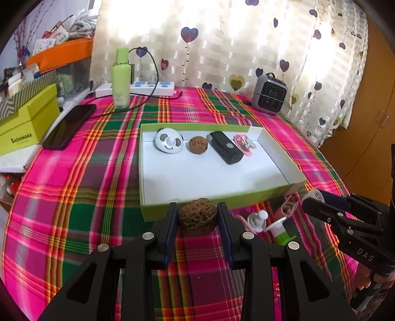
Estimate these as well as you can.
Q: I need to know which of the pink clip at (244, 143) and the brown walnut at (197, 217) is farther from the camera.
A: pink clip
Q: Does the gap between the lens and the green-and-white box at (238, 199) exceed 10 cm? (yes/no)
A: Yes.
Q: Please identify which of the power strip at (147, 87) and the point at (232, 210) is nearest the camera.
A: point at (232, 210)
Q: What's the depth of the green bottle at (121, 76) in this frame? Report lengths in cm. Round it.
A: 27
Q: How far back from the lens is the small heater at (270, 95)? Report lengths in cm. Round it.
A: 42
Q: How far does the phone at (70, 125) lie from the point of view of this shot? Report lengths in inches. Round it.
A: 9
